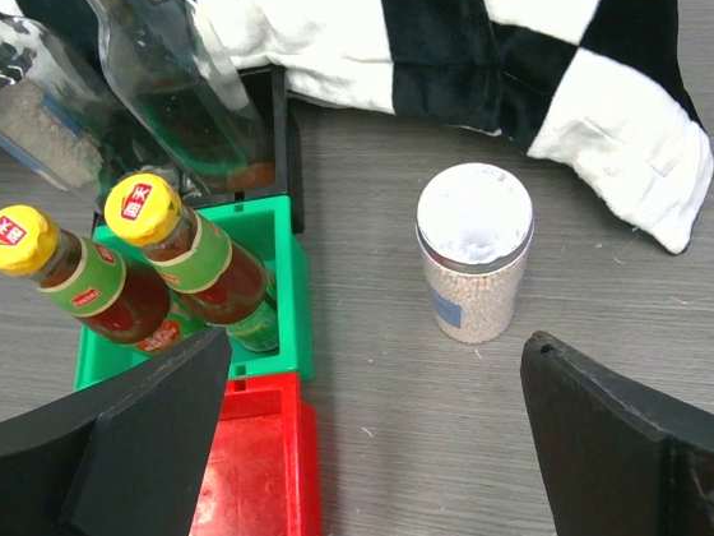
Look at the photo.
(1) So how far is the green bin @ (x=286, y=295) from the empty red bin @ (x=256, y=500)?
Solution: 148 mm
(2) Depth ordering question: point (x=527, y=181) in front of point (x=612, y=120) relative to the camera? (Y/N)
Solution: N
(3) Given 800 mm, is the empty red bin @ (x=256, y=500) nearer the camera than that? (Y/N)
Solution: Y
